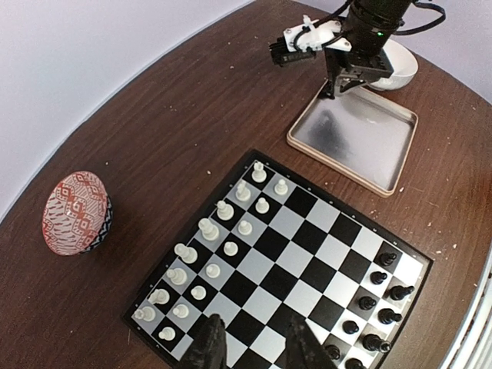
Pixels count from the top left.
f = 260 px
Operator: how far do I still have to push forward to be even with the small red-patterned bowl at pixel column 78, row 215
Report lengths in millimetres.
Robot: Ignoring sideways offset, the small red-patterned bowl at pixel column 78, row 215 is ahead of the fingertips along the gripper's pointing direction by 216 millimetres.
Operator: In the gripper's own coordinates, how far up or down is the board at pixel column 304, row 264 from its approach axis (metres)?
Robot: The up/down move of the end effector in its own frame that lines it up with the board at pixel column 304, row 264 is 0.103 metres down.
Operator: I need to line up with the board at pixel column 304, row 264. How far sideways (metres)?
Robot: Taken left-right from the claw, the board at pixel column 304, row 264 is located 0.055 metres to the right.
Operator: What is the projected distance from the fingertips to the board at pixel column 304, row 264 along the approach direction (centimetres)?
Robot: The axial distance from the jaws to the board at pixel column 304, row 264 is 15.8 centimetres.
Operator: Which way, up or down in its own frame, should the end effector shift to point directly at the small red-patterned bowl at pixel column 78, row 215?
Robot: To aim directly at the small red-patterned bowl at pixel column 78, row 215, the end effector must shift, in its own frame, down.
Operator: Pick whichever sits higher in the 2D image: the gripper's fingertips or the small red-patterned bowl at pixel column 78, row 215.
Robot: In the 2D image, the small red-patterned bowl at pixel column 78, row 215 appears higher than the gripper's fingertips.
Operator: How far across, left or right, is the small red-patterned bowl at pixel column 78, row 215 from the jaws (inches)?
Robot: The horizontal offset in the image from the tool tip to the small red-patterned bowl at pixel column 78, row 215 is 10.4 inches to the left.
